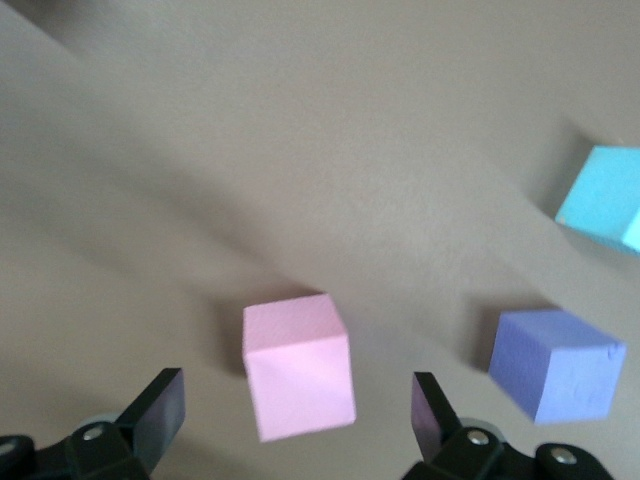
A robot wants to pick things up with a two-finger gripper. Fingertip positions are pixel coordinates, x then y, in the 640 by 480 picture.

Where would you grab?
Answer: [[234, 374], [356, 349]]

